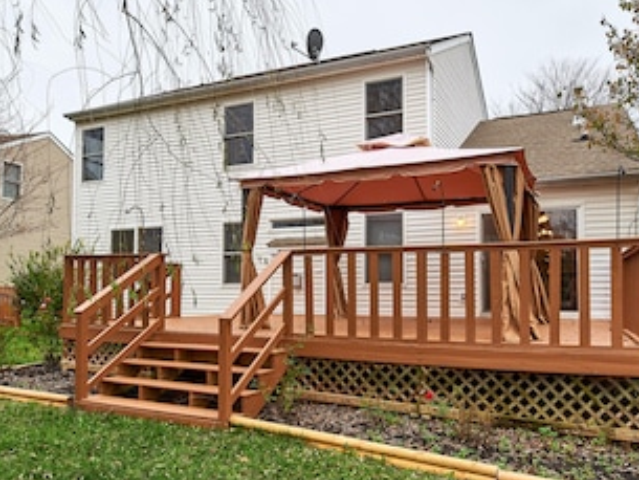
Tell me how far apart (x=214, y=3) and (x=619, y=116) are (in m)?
5.75

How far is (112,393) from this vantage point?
18.2 ft

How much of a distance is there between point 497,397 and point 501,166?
85.7 inches

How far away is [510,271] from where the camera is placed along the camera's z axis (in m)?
5.47

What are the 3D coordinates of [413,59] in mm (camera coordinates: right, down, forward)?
(1716, -3233, 9902)

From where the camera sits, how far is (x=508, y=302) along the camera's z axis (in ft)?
18.5

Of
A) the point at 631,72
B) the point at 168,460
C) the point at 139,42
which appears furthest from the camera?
the point at 631,72

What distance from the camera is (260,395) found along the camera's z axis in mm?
4983

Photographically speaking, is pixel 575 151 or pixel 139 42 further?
pixel 575 151

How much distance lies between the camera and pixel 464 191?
23.0 feet

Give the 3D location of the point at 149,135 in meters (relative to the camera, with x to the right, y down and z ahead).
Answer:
(-0.69, -0.42, 2.24)

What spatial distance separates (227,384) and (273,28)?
3301mm

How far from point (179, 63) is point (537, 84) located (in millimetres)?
23441

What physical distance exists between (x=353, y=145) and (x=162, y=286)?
5793 millimetres

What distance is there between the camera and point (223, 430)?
4545 millimetres

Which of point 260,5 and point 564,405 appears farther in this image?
point 564,405

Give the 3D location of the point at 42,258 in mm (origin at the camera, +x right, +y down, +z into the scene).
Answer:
(-5111, 372, 10173)

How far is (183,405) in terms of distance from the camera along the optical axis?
5400 millimetres

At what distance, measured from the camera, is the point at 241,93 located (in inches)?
103

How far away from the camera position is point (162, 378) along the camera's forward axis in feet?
19.0

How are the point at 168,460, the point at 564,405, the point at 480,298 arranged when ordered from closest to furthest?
the point at 168,460 < the point at 564,405 < the point at 480,298

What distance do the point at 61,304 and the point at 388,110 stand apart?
21.2 ft

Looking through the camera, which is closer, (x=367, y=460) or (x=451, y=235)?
(x=367, y=460)
